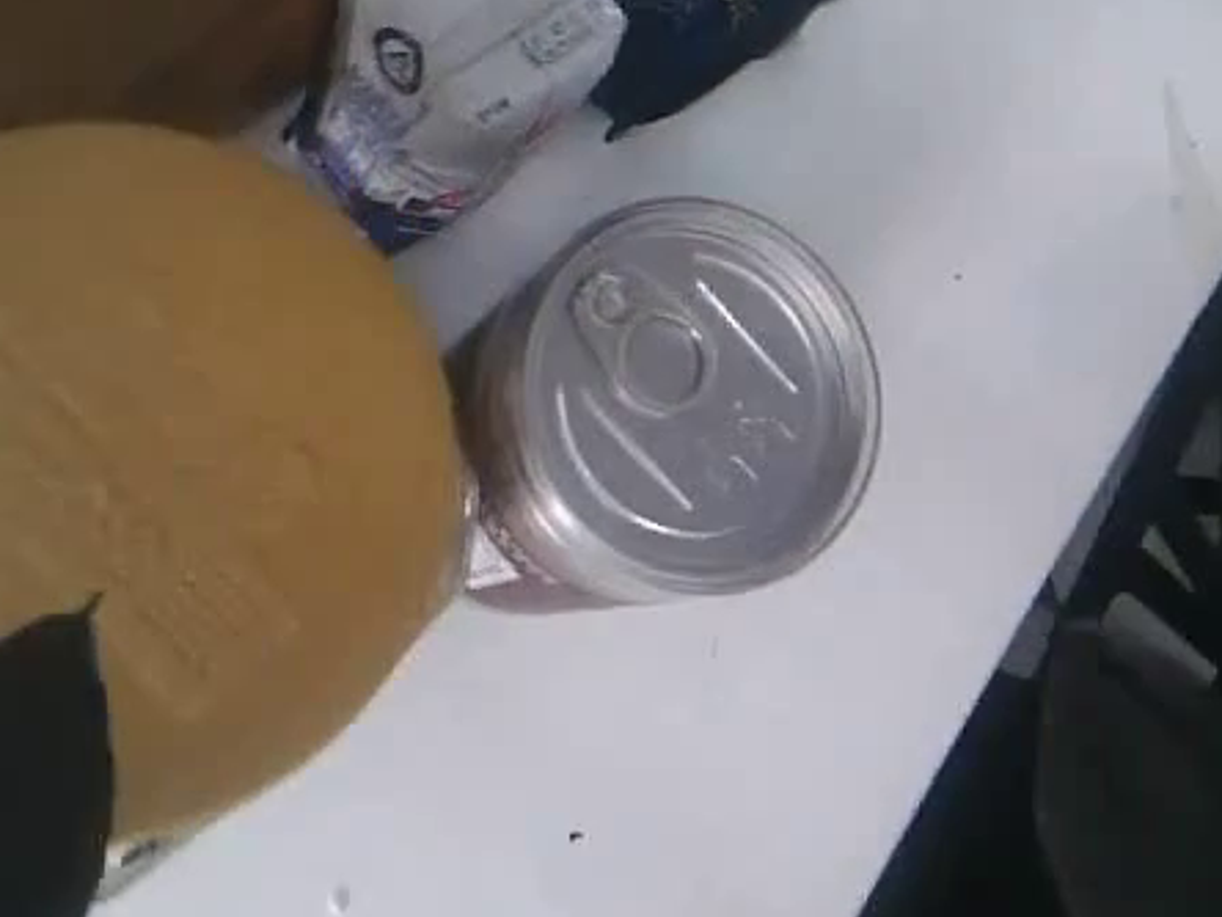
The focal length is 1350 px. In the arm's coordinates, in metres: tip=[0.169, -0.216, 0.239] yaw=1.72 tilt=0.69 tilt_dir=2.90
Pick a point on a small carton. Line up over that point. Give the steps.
Small carton: at (461, 31)
Where the gripper would land: (288, 722)
Gap right in the image ≈ 0.013 m
Gap up in the image ≈ 0.132 m
Image right, in the arm's axes = (cos(yaw), sin(yaw)) = (cos(1.72), sin(1.72)) = (-0.149, 0.989)
Image up, in the arm's axes = (-sin(yaw), cos(yaw)) = (-0.989, -0.149)
Move = gap right × image right + gap up × image up = 0.013 × (-0.149, 0.989) + 0.132 × (-0.989, -0.149) = (-0.132, -0.007) m
Goal = tip + move = (0.169, -0.216) + (-0.132, -0.007) = (0.037, -0.223) m
Length of the move = √((-0.132)² + (-0.007)²) = 0.132 m
Lined up before moving (within 0.02 m)? 0.132 ≥ 0.02, so no
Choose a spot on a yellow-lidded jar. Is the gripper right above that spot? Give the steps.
Yellow-lidded jar: at (75, 444)
Where the gripper would land: (288, 722)
Gap right in the image ≈ -0.048 m
Gap up in the image ≈ 0.033 m
Image right, in the arm's axes = (cos(yaw), sin(yaw)) = (cos(1.72), sin(1.72)) = (-0.149, 0.989)
Image up, in the arm's axes = (-sin(yaw), cos(yaw)) = (-0.989, -0.149)
Move = gap right × image right + gap up × image up = -0.048 × (-0.149, 0.989) + 0.033 × (-0.989, -0.149) = (-0.025, -0.052) m
Goal = tip + move = (0.169, -0.216) + (-0.025, -0.052) = (0.144, -0.268) m
Length of the move = √((-0.025)² + (-0.052)²) = 0.058 m
Lined up (within 0.02 m)? 0.058 ≥ 0.02, so no
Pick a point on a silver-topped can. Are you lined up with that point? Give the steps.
Silver-topped can: at (694, 403)
Where the gripper would land: (288, 722)
Gap right in the image ≈ 0.057 m
Gap up in the image ≈ 0.057 m
Image right, in the arm's axes = (cos(yaw), sin(yaw)) = (cos(1.72), sin(1.72)) = (-0.149, 0.989)
Image up, in the arm's axes = (-sin(yaw), cos(yaw)) = (-0.989, -0.149)
Move = gap right × image right + gap up × image up = 0.057 × (-0.149, 0.989) + 0.057 × (-0.989, -0.149) = (-0.065, 0.048) m
Goal = tip + move = (0.169, -0.216) + (-0.065, 0.048) = (0.104, -0.168) m
Length of the move = √((-0.065)² + 0.048²) = 0.081 m
Lined up (within 0.02 m)? 0.081 ≥ 0.02, so no
